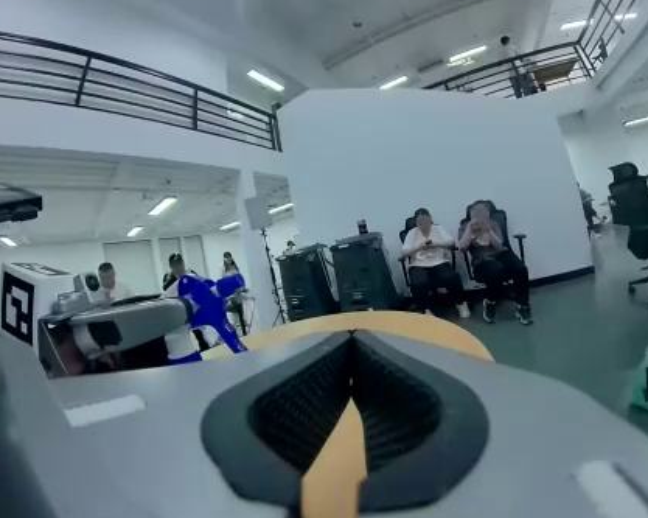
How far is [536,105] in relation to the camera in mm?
1474

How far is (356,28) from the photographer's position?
3014 millimetres

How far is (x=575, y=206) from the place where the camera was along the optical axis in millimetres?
1456

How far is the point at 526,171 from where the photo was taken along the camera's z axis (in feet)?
5.526

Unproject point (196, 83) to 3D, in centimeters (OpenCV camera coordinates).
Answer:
(-172.9, -215.0, 237.3)

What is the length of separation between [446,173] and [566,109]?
2.201 meters

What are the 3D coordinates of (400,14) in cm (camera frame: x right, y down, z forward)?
(119.8, -426.5, 265.1)

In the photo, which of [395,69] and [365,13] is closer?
[365,13]

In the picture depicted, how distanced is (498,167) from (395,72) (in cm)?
412.8

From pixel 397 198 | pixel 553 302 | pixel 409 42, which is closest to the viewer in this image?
pixel 553 302

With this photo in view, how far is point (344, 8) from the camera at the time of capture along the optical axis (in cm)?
256.6

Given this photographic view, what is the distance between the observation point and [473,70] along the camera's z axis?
2286mm

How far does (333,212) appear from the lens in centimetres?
283.4

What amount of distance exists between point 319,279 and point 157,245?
5193 millimetres

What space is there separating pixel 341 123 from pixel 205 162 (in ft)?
5.432

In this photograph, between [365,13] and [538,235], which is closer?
[538,235]

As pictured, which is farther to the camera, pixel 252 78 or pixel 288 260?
pixel 252 78

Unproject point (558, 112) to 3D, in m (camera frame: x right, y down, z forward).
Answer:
(3.079, -1.847, 1.788)

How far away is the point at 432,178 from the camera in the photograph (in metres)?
2.181

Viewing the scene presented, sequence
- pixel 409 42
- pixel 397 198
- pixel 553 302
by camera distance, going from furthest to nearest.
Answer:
1. pixel 409 42
2. pixel 397 198
3. pixel 553 302

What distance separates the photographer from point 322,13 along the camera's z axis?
2643 mm

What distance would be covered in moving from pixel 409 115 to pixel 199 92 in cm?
263.6

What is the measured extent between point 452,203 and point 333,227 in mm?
1425
